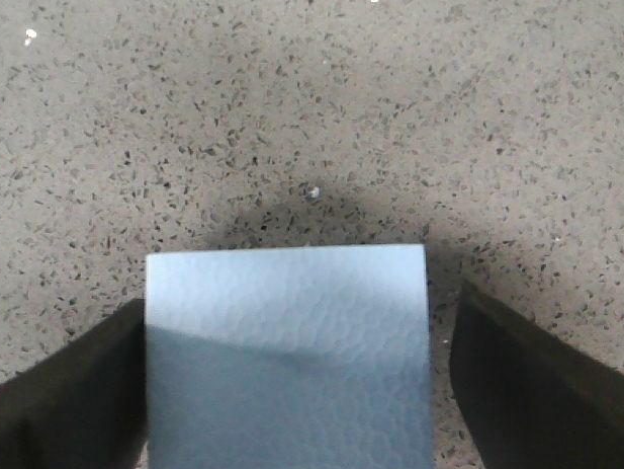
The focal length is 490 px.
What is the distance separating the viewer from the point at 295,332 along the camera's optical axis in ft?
0.35

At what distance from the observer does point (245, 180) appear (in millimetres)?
169

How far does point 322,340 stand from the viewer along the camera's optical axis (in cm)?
10.6

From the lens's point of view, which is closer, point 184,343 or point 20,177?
point 184,343

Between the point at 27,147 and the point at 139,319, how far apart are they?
97mm

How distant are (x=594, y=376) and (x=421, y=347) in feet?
0.12

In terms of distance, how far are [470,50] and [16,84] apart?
15.8cm

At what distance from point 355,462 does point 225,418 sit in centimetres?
2.8

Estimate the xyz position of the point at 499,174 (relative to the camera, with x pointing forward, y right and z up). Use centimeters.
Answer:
(17.7, 6.7, 2.1)

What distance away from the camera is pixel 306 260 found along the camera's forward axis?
0.11 meters

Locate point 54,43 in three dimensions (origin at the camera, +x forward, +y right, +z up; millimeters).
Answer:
(166, -87, 65)

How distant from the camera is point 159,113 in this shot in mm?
168

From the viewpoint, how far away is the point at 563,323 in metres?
0.17

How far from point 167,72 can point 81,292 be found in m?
0.08

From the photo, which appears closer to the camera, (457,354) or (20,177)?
(457,354)

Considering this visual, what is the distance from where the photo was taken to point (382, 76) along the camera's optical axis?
0.576 ft

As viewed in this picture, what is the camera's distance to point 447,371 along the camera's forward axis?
17.1 cm

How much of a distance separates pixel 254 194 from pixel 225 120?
0.092ft

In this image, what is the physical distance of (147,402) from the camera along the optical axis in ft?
0.34

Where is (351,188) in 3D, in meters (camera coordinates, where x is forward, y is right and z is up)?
(0.172, 0.014, 0.016)

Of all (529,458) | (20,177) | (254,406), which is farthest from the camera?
(20,177)

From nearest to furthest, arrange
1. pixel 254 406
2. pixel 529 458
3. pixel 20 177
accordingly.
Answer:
pixel 529 458, pixel 254 406, pixel 20 177
